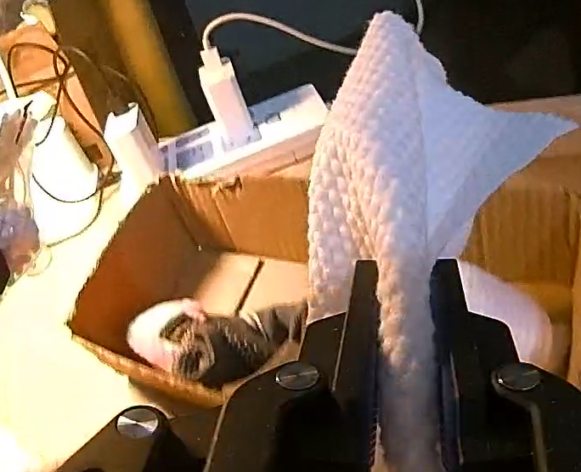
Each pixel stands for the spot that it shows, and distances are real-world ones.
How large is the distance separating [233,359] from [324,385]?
0.159 meters

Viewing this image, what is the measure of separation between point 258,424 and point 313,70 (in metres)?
0.775

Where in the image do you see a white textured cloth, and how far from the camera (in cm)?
(403, 159), 11.9 cm

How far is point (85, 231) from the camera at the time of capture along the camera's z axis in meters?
0.451

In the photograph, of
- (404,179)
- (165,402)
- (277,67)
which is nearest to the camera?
(404,179)

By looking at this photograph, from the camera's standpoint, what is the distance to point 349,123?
0.135m

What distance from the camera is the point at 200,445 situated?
79 mm

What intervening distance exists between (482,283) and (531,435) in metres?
0.175

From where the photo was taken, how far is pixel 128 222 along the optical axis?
32.1 centimetres

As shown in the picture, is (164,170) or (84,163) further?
(84,163)

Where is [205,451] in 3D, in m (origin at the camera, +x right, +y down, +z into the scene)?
(-0.015, 0.034, 0.078)

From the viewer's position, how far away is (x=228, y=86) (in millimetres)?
402

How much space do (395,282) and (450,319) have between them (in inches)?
0.58

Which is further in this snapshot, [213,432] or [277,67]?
[277,67]

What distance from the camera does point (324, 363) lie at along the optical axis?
0.299 ft

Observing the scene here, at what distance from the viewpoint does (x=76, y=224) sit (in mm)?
452

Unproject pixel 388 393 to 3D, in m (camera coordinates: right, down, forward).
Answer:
(0.017, 0.030, 0.094)

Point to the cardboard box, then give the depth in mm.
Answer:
(262, 214), 321 mm

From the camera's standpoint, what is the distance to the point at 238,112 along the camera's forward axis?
41.7 cm
